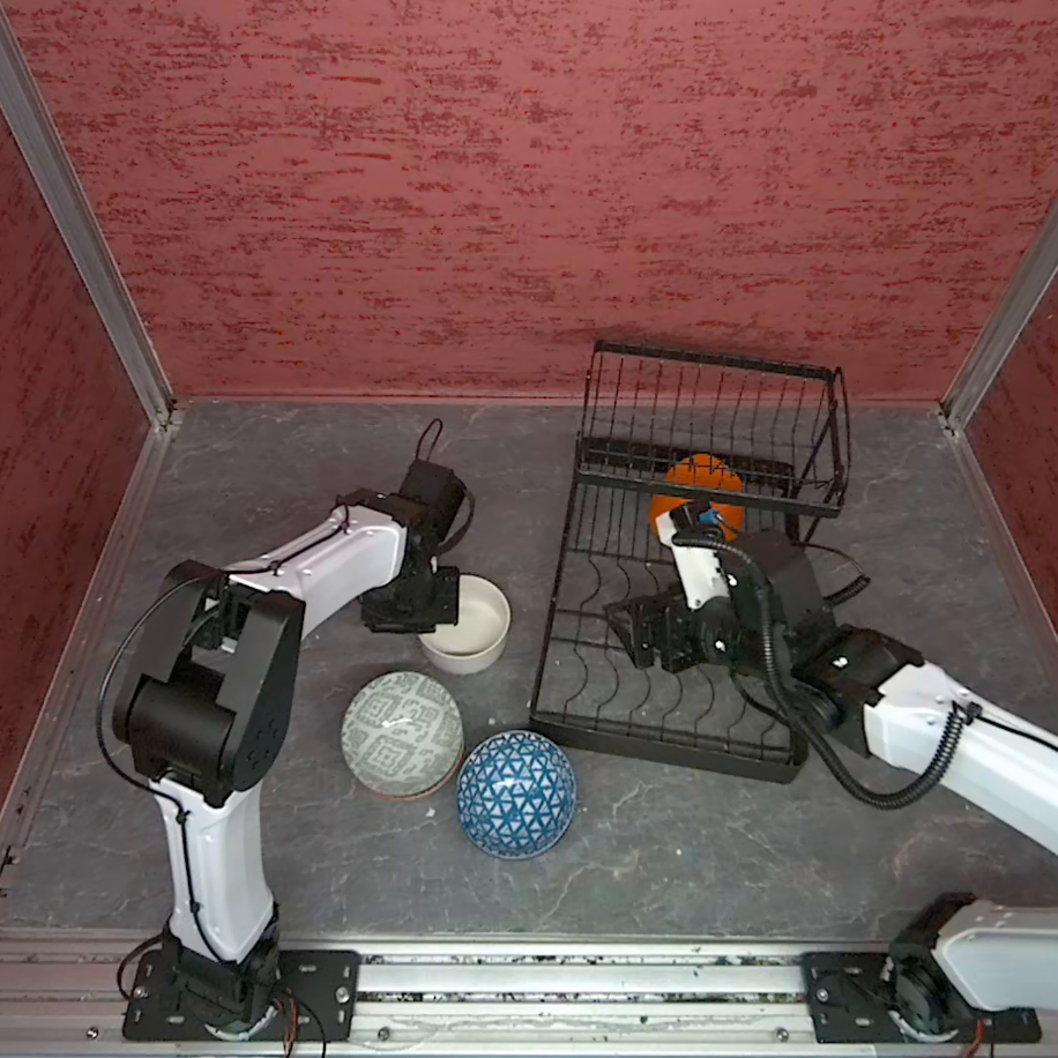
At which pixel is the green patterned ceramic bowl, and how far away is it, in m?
(404, 734), 0.870 m
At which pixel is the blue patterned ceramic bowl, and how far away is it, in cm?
(516, 792), 84.5 cm
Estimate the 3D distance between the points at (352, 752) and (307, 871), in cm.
12.3
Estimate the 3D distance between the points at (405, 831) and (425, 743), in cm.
8.7
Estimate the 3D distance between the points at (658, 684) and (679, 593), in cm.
24.1
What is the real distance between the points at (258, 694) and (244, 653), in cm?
2.8
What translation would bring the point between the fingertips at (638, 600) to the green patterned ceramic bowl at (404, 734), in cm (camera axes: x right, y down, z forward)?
-23.9, 14.4, 2.9
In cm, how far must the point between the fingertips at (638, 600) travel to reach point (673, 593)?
8.5
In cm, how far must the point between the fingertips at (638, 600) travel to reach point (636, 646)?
9.8
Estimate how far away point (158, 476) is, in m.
1.172
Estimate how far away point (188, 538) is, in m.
1.085
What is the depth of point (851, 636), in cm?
63.8
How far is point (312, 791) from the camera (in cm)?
87.2
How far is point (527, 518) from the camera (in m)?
1.110
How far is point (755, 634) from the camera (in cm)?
68.2
